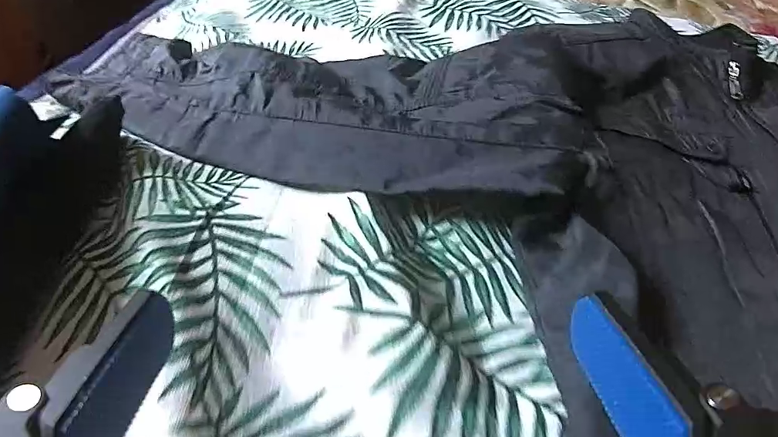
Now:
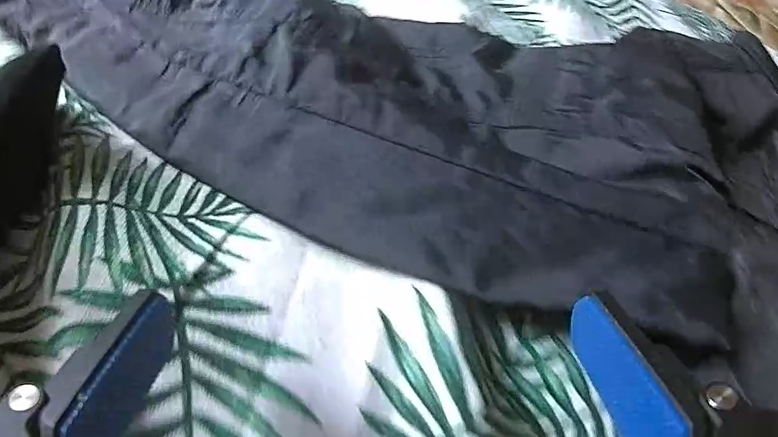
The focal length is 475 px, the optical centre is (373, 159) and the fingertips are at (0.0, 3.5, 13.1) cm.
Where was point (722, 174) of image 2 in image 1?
[579, 106]
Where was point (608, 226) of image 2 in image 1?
[475, 145]
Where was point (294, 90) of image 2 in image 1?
[268, 107]
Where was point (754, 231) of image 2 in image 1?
[626, 142]
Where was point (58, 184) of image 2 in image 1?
[129, 174]
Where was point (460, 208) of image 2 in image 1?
[373, 150]
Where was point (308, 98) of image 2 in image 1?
[276, 110]
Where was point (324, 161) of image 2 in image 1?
[290, 142]
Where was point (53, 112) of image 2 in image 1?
[119, 138]
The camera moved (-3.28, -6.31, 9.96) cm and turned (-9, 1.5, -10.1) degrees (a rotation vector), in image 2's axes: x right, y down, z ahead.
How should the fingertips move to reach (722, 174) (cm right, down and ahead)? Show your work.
Same point in image 1: (579, 106)
Lens distortion: too large to triangulate
Estimated depth ≈ 18.1 cm
Right of the camera ≈ 16.6 cm
Down from the camera ≈ 0.7 cm
From the fingertips = (right, down, depth) - fingertips = (16.6, 0.7, 18.1) - (0.0, 3.5, 13.1) = (16.6, -2.8, 5.0) cm
Is that point where the fingertips would close? no
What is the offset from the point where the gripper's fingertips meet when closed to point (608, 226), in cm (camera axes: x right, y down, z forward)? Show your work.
Same point in image 1: (475, 145)
Lens distortion: significant, but it mostly cancels in the depth
Corrected for the turn = (475, 145) rotated by (9, -1.5, 10.1) degrees = (471, 87)
Shift in y = 87 - 226 = -139 px
Pixels from centre = 87 - 159 = -72 px
Depth = (focal length * move down - pixels from centre * move ahead) / shift = (475 * (-6.31) - (-72) * 9.96) / (-139) = (-2997.25 - (-717.12)) / (-139) = -2280.13 / (-139) = 16.4 cm
Right of the camera ≈ 9.0 cm
Down from the camera ≈ 2.5 cm
From the fingertips = (right, down, depth) - fingertips = (9.0, 2.5, 16.4) - (0.0, 3.5, 13.1) = (9.0, -1.0, 3.3) cm
Is that point where the fingertips would close? no
